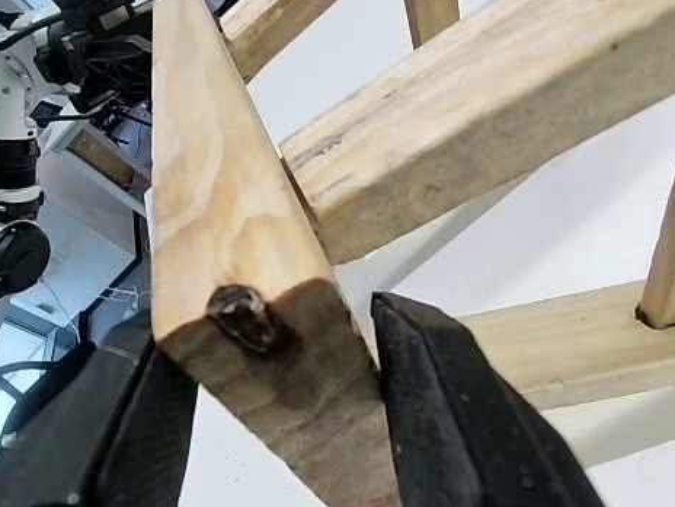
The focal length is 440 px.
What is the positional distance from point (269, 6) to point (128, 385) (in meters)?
0.20

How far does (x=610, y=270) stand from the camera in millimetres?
234

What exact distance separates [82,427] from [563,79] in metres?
0.09

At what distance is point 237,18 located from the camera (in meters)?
0.22

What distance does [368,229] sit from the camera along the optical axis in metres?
0.09

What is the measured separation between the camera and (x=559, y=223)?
0.871 ft

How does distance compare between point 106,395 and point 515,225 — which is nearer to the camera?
point 106,395

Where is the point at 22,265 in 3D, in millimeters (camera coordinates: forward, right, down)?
(407, -310, 12)

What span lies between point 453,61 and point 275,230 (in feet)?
0.17

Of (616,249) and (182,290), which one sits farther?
(616,249)

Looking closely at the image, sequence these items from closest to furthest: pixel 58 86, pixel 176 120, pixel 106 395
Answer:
1. pixel 106 395
2. pixel 176 120
3. pixel 58 86

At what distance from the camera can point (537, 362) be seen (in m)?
0.15

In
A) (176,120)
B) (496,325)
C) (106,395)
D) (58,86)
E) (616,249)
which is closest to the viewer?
(106,395)

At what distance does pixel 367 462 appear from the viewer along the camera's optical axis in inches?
4.08

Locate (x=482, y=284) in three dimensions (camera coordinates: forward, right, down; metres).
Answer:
(0.271, 0.085, 0.019)

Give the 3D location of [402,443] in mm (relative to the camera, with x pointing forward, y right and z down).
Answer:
(78, 11, 34)

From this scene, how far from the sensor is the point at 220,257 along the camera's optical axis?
71 mm

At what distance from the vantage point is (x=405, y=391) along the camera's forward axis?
0.08 meters

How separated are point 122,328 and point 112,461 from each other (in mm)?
28

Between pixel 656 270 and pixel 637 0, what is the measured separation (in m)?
0.10

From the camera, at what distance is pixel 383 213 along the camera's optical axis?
0.282ft

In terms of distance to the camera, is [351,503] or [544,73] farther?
[351,503]

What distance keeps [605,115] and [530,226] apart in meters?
0.21
